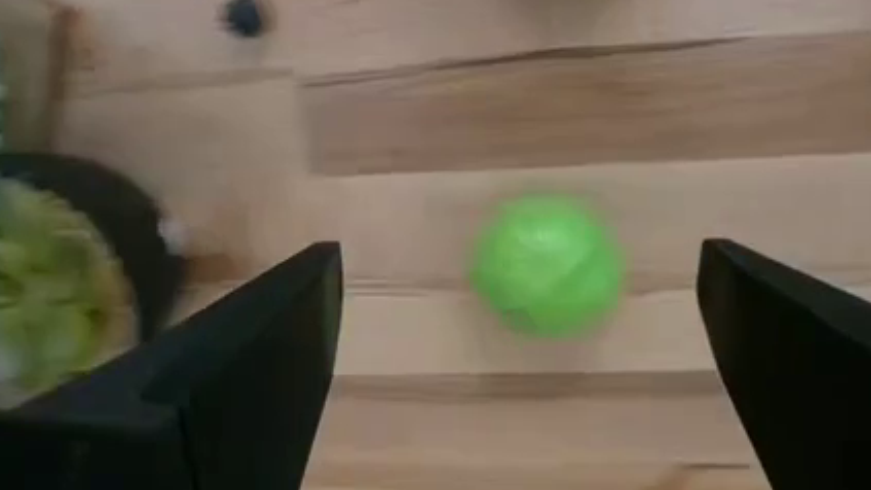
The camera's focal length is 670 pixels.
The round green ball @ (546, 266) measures 5.2 cm across.
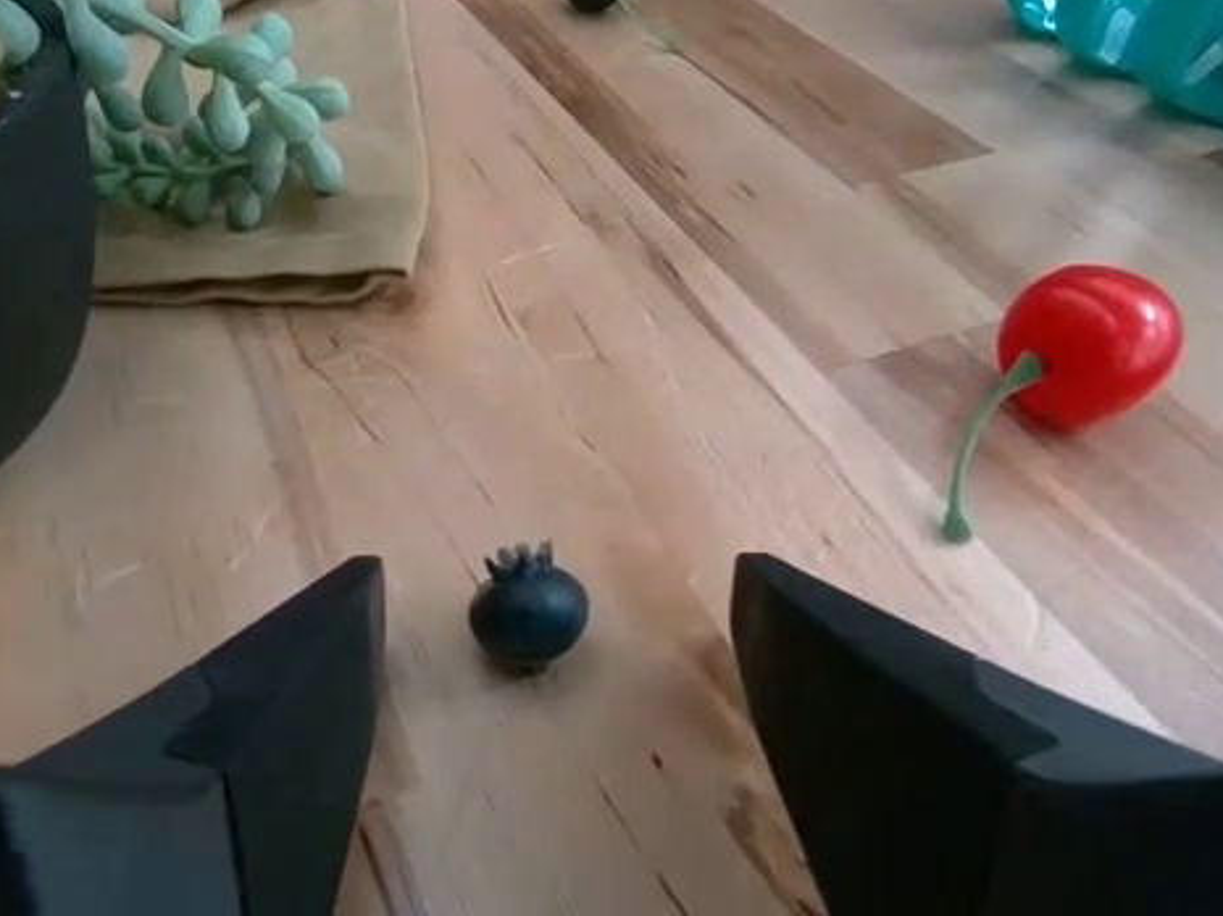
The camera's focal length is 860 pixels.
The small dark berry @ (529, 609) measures 1.4 cm across.
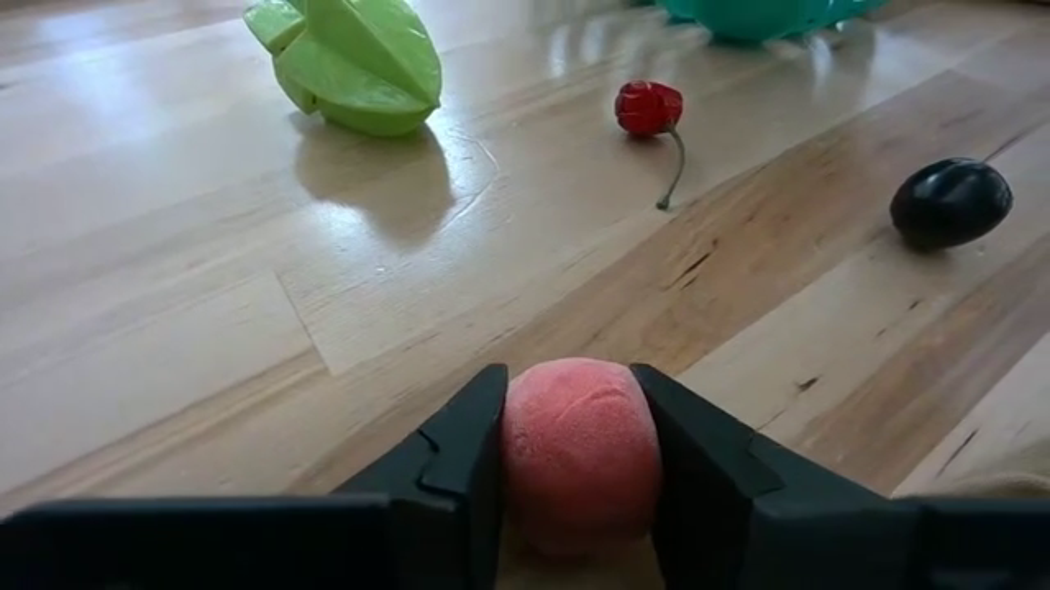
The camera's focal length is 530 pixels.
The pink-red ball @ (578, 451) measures 2.4 cm across.
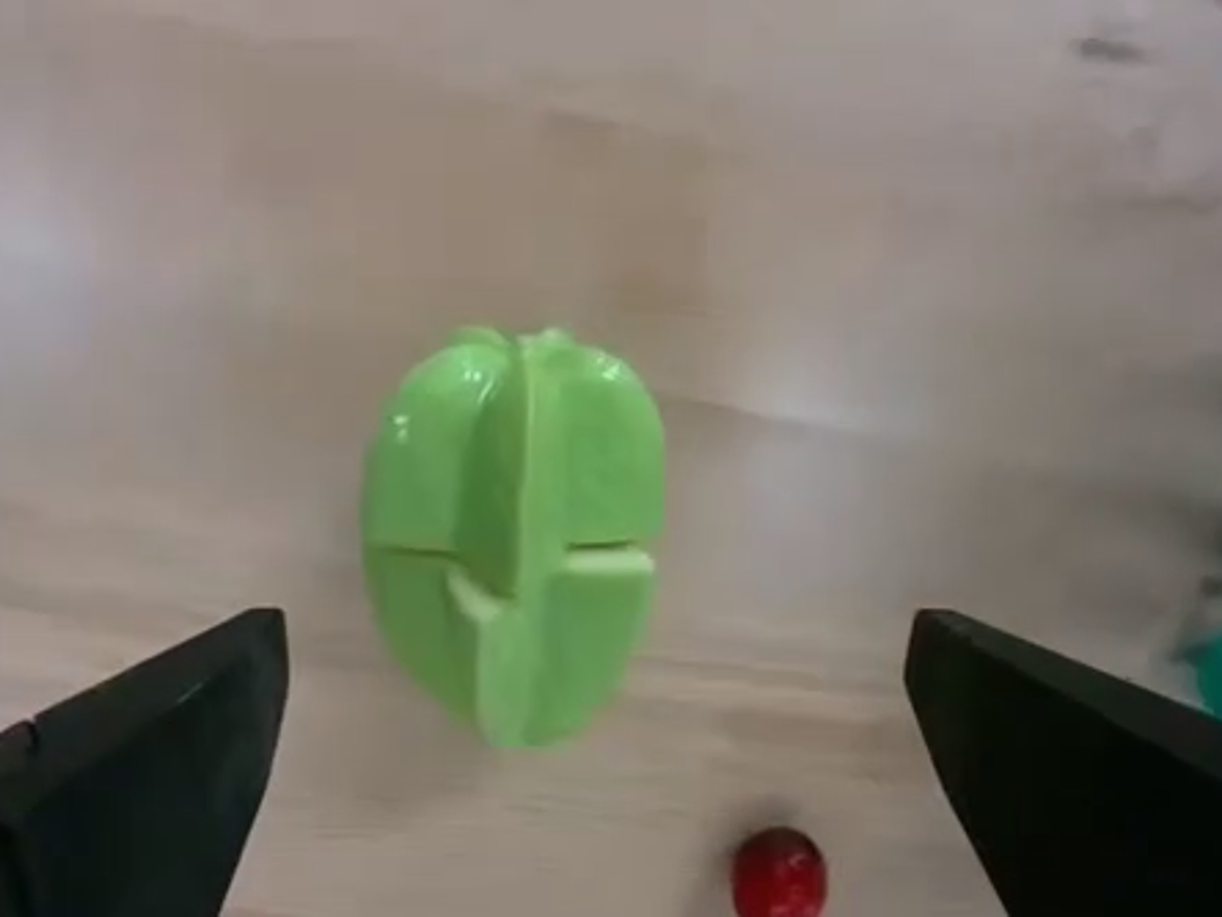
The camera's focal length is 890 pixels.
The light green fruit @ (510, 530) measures 4.7 cm across.
